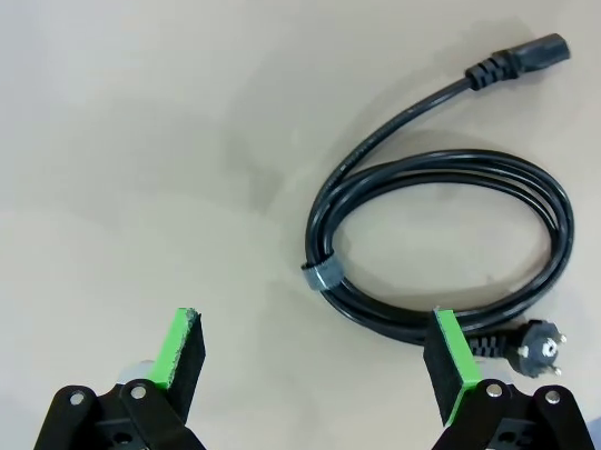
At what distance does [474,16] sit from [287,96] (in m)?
0.11

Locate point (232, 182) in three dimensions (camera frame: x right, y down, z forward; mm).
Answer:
(-34, -21, 198)

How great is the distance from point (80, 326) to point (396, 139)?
0.21m

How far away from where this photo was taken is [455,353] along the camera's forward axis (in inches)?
4.24

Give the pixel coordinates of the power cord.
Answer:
(319, 273)

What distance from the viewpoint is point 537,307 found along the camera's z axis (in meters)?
0.23

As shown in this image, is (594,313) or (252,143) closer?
(252,143)

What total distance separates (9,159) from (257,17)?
0.16 m

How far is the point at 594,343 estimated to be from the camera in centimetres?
24.0

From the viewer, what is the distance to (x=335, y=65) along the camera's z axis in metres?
0.18

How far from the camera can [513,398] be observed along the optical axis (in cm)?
9.1

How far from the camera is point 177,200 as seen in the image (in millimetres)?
198

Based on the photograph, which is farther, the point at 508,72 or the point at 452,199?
the point at 452,199

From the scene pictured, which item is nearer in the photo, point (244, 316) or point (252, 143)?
point (252, 143)

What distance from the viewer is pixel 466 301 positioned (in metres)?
0.22

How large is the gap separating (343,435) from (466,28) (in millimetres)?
258

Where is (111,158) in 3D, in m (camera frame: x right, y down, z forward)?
(-0.097, -0.034, 0.190)

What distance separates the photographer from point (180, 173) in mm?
195
